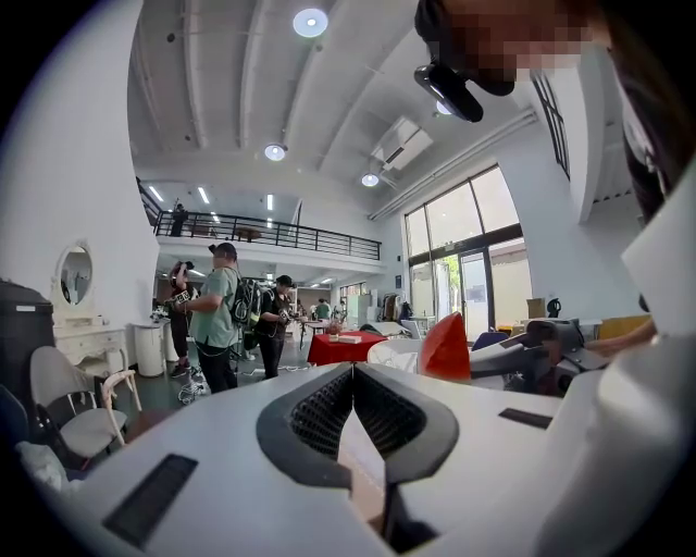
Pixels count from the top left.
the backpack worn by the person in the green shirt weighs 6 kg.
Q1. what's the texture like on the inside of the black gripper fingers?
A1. the inner sides have a grid-like texture of small bumps or holes.

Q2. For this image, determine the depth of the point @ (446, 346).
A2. ~0.14 meters.

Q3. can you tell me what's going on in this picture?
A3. it's a fisheye view from a gripper in a big, high-ceilinged room where several people are standing around among chairs, tables and equipment, with a balcony at the back and tall windows on the right.

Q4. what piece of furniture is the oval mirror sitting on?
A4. the oval mirror is on top of a white dressing table with drawers.

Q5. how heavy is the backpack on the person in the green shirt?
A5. it weighs 6 kg.

